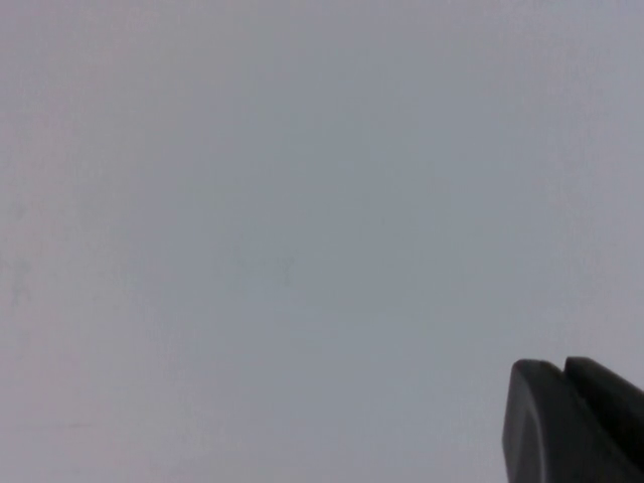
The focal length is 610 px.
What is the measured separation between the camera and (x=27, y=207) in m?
0.565

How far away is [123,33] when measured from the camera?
542mm

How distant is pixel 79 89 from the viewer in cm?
55.0

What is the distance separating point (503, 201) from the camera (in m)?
0.545

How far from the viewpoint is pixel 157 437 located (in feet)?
1.911

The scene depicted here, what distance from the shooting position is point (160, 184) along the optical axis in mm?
557

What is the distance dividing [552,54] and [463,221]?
6.31 inches

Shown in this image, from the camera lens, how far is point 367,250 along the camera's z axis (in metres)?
0.554

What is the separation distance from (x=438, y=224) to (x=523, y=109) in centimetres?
12.4

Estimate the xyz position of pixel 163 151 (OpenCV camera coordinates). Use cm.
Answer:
(-14.5, -8.7, 55.3)

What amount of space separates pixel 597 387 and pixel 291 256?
46.4 cm

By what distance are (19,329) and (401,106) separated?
0.409 metres

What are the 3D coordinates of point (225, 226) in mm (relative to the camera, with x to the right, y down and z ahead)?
(-90, -19, 558)

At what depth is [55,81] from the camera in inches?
21.64

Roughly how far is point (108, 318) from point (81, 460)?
141mm

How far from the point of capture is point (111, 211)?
561 mm

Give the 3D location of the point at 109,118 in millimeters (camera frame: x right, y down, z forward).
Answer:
(-193, -116, 552)

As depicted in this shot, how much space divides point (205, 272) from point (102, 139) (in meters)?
0.151
